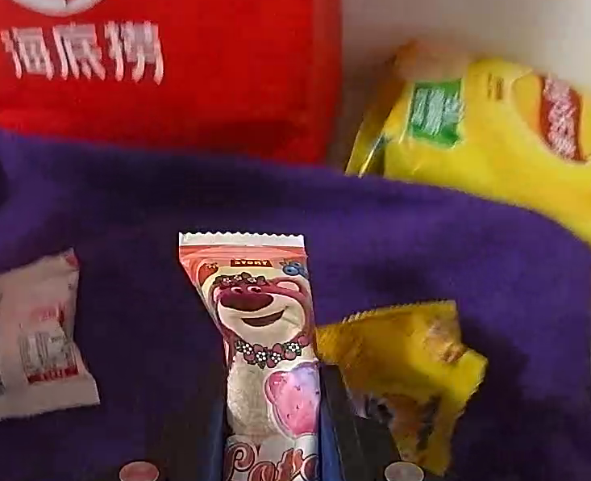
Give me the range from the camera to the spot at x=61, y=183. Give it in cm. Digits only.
25.1
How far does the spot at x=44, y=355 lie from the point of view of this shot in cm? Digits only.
18.7
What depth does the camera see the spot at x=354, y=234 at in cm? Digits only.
22.0
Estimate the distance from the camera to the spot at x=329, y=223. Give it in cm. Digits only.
22.4
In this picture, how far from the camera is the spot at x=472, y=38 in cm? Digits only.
27.4
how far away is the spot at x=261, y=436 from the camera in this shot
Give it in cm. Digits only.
10.2
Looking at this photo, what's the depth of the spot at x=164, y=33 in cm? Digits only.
19.0
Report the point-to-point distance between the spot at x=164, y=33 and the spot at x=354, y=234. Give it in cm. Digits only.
12.0
